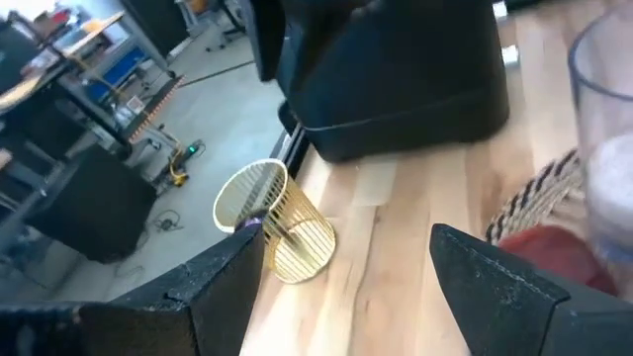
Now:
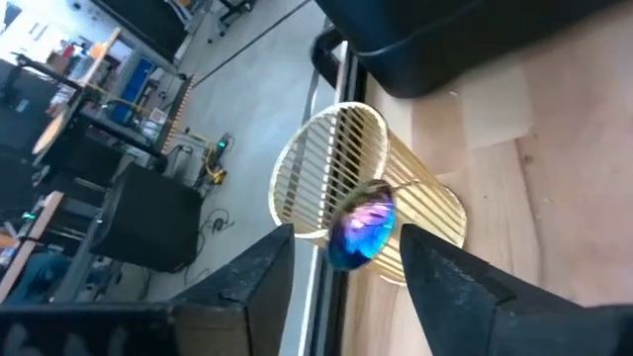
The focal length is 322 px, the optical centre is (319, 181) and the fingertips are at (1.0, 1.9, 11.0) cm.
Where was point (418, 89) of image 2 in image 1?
[335, 159]
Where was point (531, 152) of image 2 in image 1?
[381, 216]
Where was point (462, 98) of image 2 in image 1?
[360, 172]
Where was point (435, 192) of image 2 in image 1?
[322, 228]
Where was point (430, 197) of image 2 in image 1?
[319, 230]
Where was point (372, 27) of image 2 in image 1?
[312, 113]
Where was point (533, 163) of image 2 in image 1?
[380, 222]
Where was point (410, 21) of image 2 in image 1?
[335, 118]
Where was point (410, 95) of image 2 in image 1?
[332, 160]
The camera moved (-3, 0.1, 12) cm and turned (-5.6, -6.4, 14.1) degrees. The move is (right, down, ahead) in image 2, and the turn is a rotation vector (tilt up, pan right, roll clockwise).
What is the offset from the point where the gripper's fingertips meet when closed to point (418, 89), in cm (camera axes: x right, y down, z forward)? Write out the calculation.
Match in image 1: (335, 159)
Lens distortion: small
Without the rotation = (335, 159) rotated by (5.6, 6.4, -14.1) degrees = (362, 119)
Disparity in x = 362 - 418 = -56 px
Pixels from centre = 362 - 319 = 43 px
Depth = (focal length · move right - pixels from centre · move ahead) / disparity = (322 · (-3) - 43 · 12) / (-56) = (-966 - 516) / (-56) = -1482 / (-56) = 26.5 cm
Right of the camera = (x - centre x) · depth / focal length = (418 - 319) · 26.5 / 322 = 8.1 cm
Down from the camera = (y - centre y) · depth / focal length = (89 - 181) · 26.5 / 322 = -7.6 cm
From the fingertips = (right, down, depth) - fingertips = (8.1, -7.6, 26.5) - (1.0, 1.9, 11.0) = (7.1, -9.5, 15.5) cm
Is that point where the fingertips would close? no
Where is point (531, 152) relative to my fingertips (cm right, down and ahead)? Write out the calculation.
Match in image 1: (381, 216)
Lens distortion: small
Without the rotation = (381, 216) rotated by (5.6, 6.4, -14.1) degrees = (422, 164)
Disparity in x = 422 - 531 = -109 px
Pixels from centre = 422 - 319 = 103 px
Depth = (focal length · move right - pixels from centre · move ahead) / disparity = (322 · (-3) - 103 · 12) / (-109) = (-966 - 1236) / (-109) = -2202 / (-109) = 20.2 cm
Right of the camera ≈ 13.5 cm
Down from the camera ≈ -1.8 cm
From the fingertips = (right, down, depth) - fingertips = (13.5, -1.8, 20.2) - (1.0, 1.9, 11.0) = (12.5, -3.7, 9.2) cm
Is that point where the fingertips would close? no
